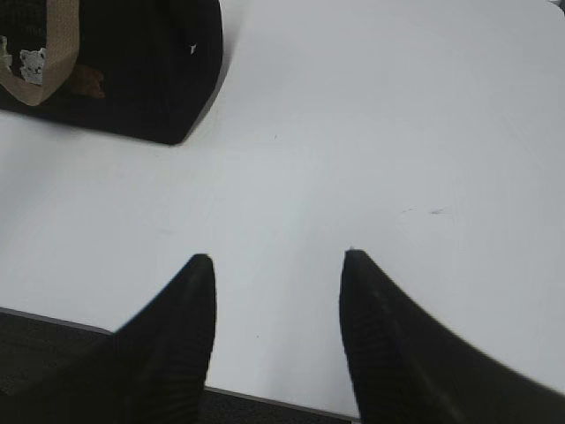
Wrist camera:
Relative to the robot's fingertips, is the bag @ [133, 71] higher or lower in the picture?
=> In the picture, the bag @ [133, 71] appears higher than the robot's fingertips.
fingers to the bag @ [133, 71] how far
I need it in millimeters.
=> My estimate: 309 millimeters.
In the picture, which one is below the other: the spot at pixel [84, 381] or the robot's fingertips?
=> The spot at pixel [84, 381] appears below the robot's fingertips in the picture.
